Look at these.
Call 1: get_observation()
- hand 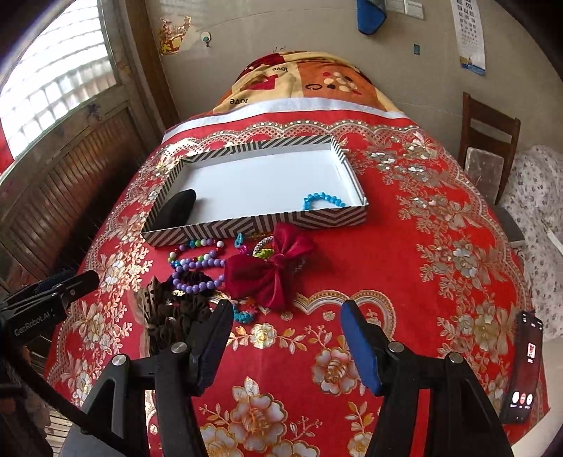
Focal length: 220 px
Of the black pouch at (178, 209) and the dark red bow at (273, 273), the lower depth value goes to the dark red bow.
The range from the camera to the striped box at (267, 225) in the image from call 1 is 27.7 cm.
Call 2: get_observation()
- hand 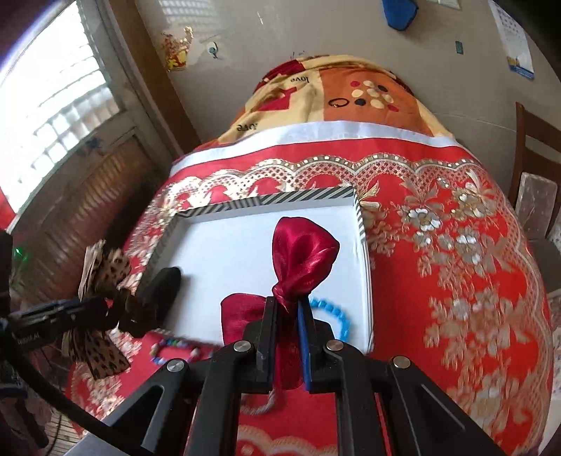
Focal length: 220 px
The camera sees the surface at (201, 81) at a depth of 57.4 cm.
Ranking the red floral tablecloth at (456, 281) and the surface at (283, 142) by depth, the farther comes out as the surface at (283, 142).
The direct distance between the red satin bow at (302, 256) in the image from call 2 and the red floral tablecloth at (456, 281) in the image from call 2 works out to 21.8 cm.
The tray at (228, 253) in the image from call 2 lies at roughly 32.3 cm from the camera.
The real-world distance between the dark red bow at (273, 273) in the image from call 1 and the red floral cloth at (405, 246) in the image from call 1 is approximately 17.6 cm.
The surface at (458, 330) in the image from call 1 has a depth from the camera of 17.6 cm.
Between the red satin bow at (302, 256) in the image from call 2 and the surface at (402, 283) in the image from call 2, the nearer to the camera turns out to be the red satin bow at (302, 256) in the image from call 2.
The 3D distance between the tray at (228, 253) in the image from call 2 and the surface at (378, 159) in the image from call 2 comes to 29.8 cm.
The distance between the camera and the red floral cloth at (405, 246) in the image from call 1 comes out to 25.5 cm.
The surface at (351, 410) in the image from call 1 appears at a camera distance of 15.4 cm.
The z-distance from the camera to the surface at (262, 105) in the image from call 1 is 47.7 cm.
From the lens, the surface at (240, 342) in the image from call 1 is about 21.1 cm away.
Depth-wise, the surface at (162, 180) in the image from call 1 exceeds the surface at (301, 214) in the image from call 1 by 18.3 cm.
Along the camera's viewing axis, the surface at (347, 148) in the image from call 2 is 35.1 cm out.
